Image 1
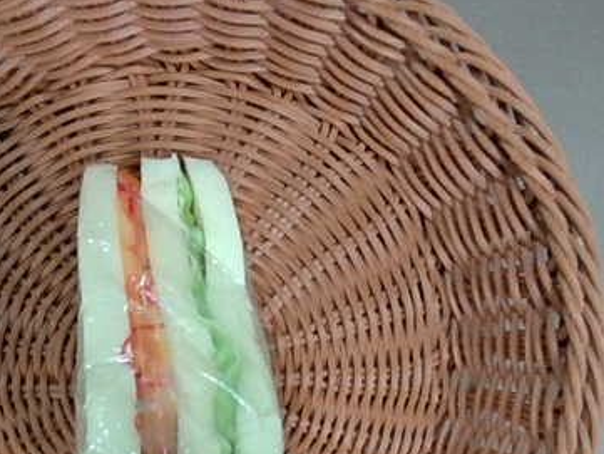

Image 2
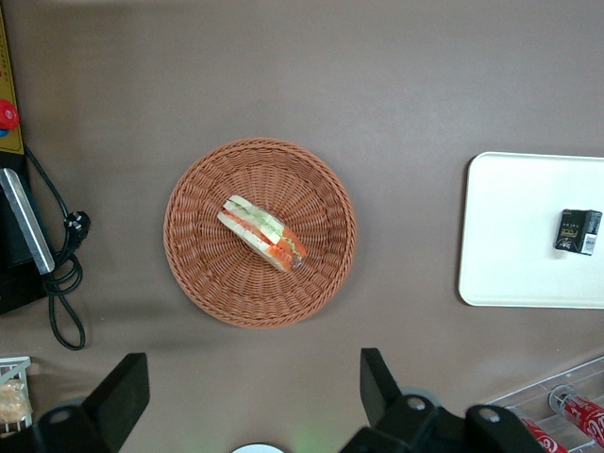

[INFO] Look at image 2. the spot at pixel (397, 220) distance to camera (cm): 62.4
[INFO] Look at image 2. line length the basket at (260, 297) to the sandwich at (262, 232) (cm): 15.3
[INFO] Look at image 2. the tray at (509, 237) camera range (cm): 63.4
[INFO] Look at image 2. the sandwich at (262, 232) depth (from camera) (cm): 50.1
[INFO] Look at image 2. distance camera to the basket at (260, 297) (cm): 60.7
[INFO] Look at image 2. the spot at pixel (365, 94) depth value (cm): 60.0
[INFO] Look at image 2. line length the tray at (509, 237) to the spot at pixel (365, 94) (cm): 35.3
